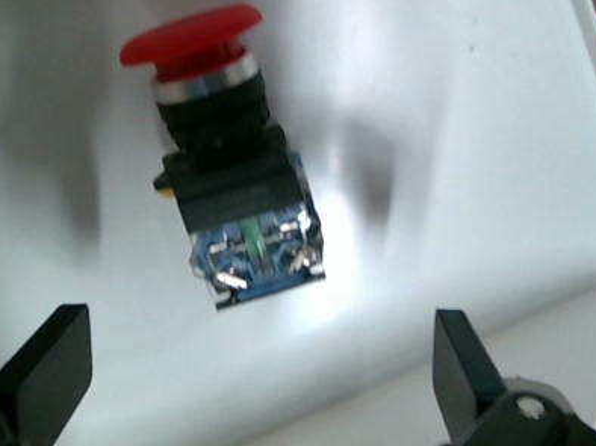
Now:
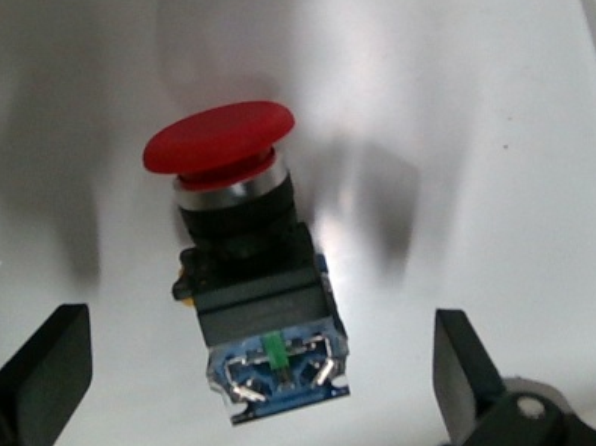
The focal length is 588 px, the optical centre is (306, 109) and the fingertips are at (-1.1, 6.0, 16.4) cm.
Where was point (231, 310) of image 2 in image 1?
[209, 198]
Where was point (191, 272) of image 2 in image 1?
[172, 169]
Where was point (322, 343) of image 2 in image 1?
[298, 231]
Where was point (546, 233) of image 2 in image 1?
[515, 135]
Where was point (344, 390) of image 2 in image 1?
[320, 275]
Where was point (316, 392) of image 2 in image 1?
[294, 277]
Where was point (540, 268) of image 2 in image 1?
[511, 170]
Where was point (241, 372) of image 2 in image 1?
[222, 259]
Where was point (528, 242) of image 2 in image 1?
[498, 145]
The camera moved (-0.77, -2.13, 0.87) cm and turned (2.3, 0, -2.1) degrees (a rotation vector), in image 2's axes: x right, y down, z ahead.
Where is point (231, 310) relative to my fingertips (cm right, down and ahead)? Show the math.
In image 1: (209, 198)
Lens distortion: small
Corrected for the turn = (209, 198) rotated by (-2.3, 0, 2.1) degrees = (205, 219)
Shift in y = 219 - 310 = -91 px
Pixels from centre = 219 - 109 = 110 px
Depth = (focal length × move down - pixels from centre × move ahead) / shift = (588 × (-2.13) - 110 × 0.87) / (-91) = (-1252.44 - 95.7) / (-91) = -1348.14 / (-91) = 14.8 cm
Right of the camera = (x - centre x) × depth / focal length = (231 - 306) × 14.8 / 588 = -1.9 cm
Down from the camera = (y - centre y) × depth / focal length = (310 - 109) × 14.8 / 588 = 5.1 cm
From the fingertips = (right, down, depth) - fingertips = (-1.9, 5.1, 14.8) - (-1.1, 6.0, 16.4) = (-0.8, -0.9, -1.6) cm
Between the fingers? maybe
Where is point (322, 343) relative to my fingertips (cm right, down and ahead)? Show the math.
In image 1: (298, 231)
Lens distortion: small
Corrected for the turn = (298, 231) rotated by (-2.3, 0, 2.1) degrees = (293, 255)
Shift in y = 255 - 343 = -88 px
Pixels from centre = 255 - 109 = 146 px
Depth = (focal length × move down - pixels from centre × move ahead) / shift = (588 × (-2.13) - 146 × 0.87) / (-88) = (-1252.44 - 127.02) / (-88) = -1379.46 / (-88) = 15.7 cm
Right of the camera = (x - centre x) × depth / focal length = (322 - 306) × 15.7 / 588 = 0.4 cm
Down from the camera = (y - centre y) × depth / focal length = (343 - 109) × 15.7 / 588 = 6.2 cm
From the fingertips = (right, down, depth) - fingertips = (0.4, 6.2, 15.7) - (-1.1, 6.0, 16.4) = (1.5, 0.2, -0.7) cm
Between the fingers? yes
